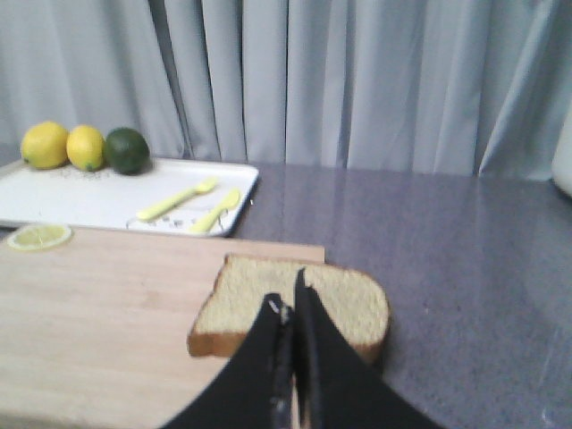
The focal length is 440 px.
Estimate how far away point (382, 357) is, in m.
0.34
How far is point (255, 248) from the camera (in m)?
0.46
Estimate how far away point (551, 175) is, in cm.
74.7
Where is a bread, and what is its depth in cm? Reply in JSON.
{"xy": [354, 299], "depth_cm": 34.5}
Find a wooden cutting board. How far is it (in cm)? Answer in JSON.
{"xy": [100, 308], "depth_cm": 35.2}
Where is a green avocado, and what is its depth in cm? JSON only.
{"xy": [126, 149], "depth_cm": 67.4}
